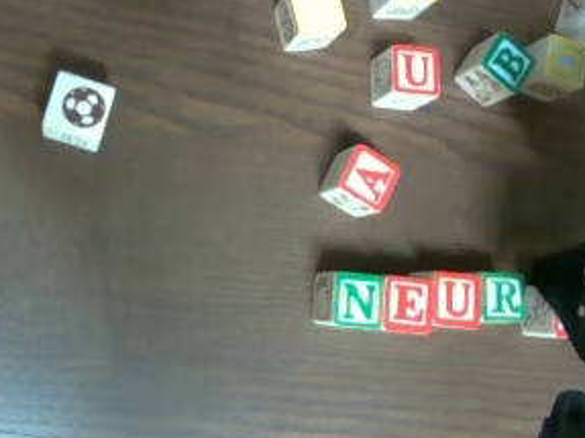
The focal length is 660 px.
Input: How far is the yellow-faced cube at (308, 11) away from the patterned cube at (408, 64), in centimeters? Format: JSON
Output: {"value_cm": 6.7}
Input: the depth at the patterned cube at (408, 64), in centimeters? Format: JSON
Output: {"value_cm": 38.8}
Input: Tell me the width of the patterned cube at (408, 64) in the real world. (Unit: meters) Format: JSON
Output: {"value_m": 0.039}
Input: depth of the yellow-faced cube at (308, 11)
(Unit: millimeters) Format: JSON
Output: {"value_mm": 375}
